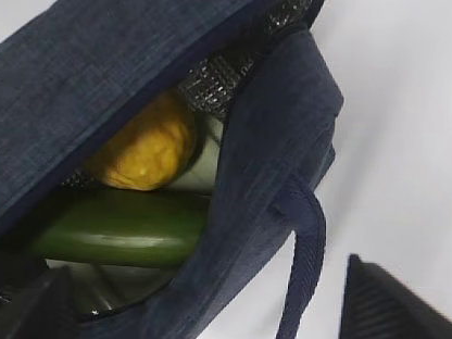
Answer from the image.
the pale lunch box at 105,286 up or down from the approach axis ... down
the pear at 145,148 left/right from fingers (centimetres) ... left by 3.0
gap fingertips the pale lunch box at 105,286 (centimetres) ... 18.2
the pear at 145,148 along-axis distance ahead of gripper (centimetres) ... 15.5
